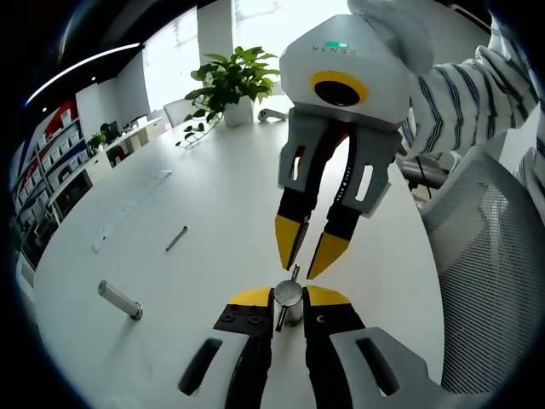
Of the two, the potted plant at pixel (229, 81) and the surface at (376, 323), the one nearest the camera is the surface at (376, 323).
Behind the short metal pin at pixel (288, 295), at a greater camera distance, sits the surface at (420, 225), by 114 millimetres.
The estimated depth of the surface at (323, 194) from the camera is 297 millimetres.
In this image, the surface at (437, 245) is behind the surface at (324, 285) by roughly 27 millimetres.
